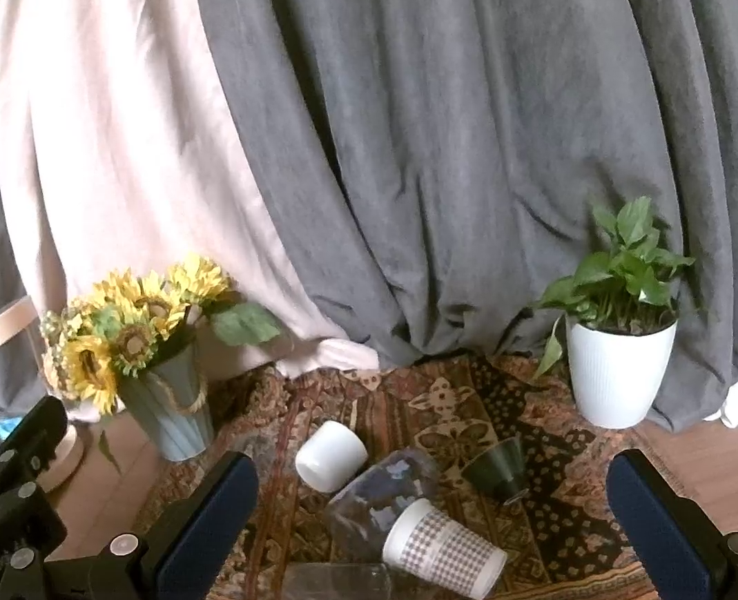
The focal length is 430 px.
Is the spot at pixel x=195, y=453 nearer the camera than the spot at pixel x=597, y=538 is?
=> Nope
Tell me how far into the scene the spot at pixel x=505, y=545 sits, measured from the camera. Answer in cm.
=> The depth is 34.5 centimetres.
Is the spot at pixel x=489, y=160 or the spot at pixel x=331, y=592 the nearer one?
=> The spot at pixel x=331, y=592 is closest.
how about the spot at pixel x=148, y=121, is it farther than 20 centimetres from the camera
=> Yep
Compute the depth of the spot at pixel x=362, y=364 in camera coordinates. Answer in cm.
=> Its depth is about 66.2 centimetres.
